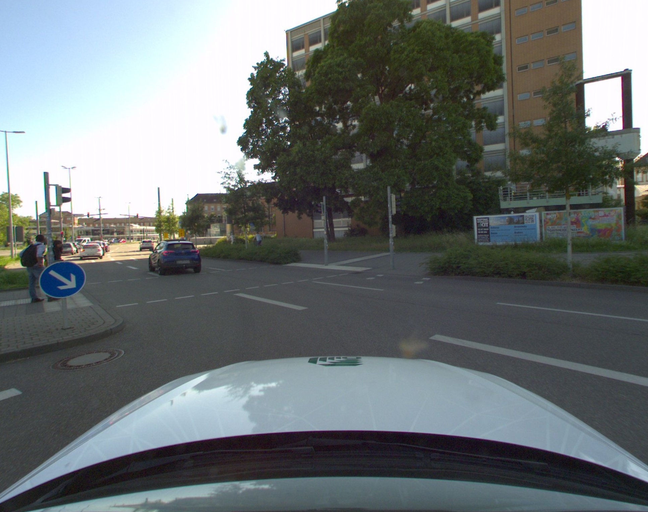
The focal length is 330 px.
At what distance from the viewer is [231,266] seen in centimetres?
1886

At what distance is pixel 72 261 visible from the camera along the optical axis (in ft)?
18.3

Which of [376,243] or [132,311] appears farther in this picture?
[376,243]

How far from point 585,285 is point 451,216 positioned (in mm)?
19272

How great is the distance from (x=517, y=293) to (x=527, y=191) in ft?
12.7

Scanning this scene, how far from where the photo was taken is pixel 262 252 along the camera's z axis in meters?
19.9

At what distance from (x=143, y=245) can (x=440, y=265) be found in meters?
48.4

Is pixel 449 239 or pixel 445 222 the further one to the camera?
pixel 445 222

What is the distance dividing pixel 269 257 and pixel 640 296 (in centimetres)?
1577

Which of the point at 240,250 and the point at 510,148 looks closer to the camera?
the point at 510,148

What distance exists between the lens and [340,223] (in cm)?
4116

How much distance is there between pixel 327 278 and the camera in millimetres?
12132

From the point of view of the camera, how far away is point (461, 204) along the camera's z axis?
21.4 meters

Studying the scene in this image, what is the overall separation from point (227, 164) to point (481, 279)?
1851 cm

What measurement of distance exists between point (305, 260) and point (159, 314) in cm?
1329

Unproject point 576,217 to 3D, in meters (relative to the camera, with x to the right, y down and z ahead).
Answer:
(12.98, -1.94, 16.39)

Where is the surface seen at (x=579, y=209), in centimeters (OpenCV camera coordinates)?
(1309, -235, 1628)

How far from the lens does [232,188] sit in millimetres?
22033

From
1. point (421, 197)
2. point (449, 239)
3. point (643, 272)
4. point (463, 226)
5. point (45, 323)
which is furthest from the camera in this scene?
point (463, 226)

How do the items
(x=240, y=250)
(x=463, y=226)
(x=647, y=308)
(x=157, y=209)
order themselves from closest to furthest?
1. (x=647, y=308)
2. (x=240, y=250)
3. (x=463, y=226)
4. (x=157, y=209)

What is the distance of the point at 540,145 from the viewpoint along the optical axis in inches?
339

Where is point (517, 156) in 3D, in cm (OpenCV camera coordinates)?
(632, -323, 1033)

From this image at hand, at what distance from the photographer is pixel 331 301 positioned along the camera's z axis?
7669 millimetres
